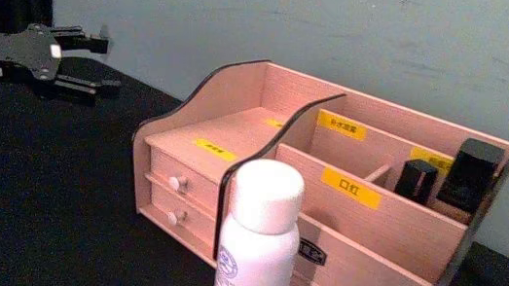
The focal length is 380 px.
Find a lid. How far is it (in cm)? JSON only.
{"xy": [266, 202], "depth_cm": 18.5}
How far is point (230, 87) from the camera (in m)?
0.41
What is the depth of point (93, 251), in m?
0.34
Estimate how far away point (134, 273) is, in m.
0.32
